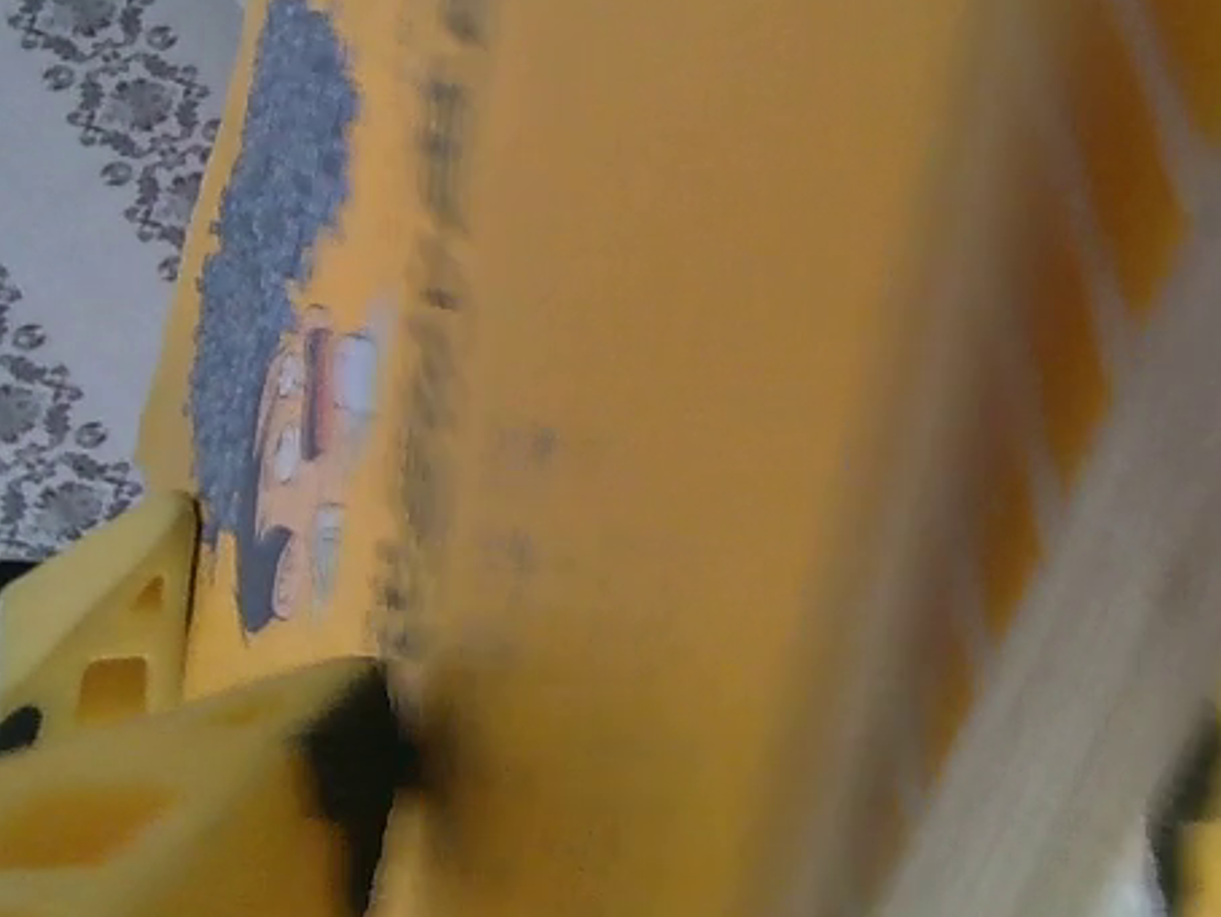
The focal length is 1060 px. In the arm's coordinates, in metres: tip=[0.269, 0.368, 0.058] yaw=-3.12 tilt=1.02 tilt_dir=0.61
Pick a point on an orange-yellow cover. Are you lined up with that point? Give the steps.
Orange-yellow cover: pixel (684, 192)
Spot straight below the gripper: (771, 709)
Offset right in the picture ≈ -0.022 m
Offset up in the picture ≈ 0.042 m
Picture right, in the arm's axes = (cos(yaw), sin(yaw)) = (cos(-3.12), sin(-3.12)) = (-1.000, -0.022)
Picture up, in the arm's axes = (-sin(yaw), cos(yaw)) = (0.022, -1.000)
Move = offset right · picture right + offset up · picture up = -0.022 · (-1.000, -0.022) + 0.042 · (0.022, -1.000) = (0.023, -0.042) m
New position = tip + move = (0.269, 0.368) + (0.023, -0.042) = (0.292, 0.326) m
Length of the move = √(0.023² + (-0.042)²) = 0.048 m
Lined up (within 0.02 m)? 0.048 ≥ 0.02, so no
